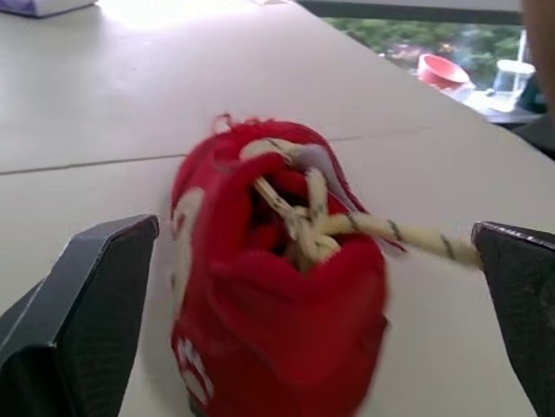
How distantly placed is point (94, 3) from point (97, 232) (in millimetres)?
607

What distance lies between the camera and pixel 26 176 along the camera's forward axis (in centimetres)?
25.1

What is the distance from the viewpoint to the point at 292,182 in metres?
0.137

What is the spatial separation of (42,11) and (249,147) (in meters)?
0.463

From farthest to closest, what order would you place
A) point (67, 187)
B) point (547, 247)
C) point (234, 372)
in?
1. point (67, 187)
2. point (234, 372)
3. point (547, 247)

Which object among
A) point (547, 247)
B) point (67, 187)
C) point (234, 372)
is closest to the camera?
point (547, 247)

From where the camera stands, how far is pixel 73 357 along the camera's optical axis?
0.062 m

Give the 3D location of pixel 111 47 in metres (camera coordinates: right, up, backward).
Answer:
(-0.161, 0.156, -0.462)

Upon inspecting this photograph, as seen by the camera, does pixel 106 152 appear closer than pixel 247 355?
No

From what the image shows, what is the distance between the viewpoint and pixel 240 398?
4.37 inches

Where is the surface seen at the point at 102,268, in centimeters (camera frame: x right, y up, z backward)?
(-2.7, -0.9, -7.2)

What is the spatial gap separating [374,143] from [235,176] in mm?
220

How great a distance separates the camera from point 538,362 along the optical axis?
0.079 meters

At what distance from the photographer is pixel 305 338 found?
0.105m

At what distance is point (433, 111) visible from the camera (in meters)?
0.409

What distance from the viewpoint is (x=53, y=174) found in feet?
0.835

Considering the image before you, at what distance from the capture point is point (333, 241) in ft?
0.404

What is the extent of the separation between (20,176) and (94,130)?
0.066 metres

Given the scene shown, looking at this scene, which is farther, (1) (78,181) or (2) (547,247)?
(1) (78,181)

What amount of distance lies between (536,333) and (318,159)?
0.273ft

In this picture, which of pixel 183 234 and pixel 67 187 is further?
pixel 67 187

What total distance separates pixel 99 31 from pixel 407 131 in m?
0.345

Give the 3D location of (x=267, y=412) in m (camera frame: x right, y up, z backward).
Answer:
(-0.003, -0.047, -0.110)
